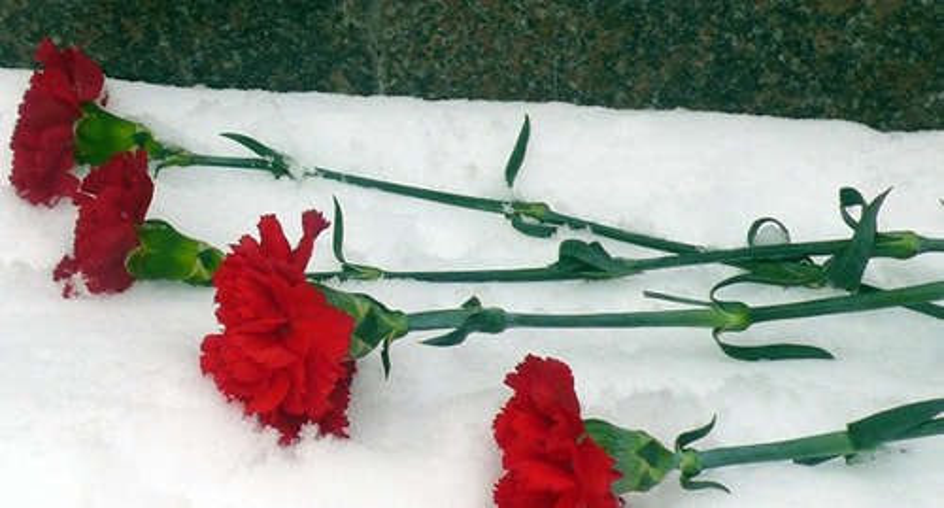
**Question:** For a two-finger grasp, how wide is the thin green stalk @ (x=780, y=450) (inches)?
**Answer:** 0.2 in

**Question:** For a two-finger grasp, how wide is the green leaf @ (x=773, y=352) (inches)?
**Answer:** 0.2 in

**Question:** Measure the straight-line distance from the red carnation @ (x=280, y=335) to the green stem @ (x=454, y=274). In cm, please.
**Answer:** 11.6 cm

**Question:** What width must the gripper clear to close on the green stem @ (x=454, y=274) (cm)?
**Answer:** 0.4 cm

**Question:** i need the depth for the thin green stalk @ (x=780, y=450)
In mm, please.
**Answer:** 577 mm

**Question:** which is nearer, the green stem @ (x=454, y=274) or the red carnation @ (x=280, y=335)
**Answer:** The red carnation

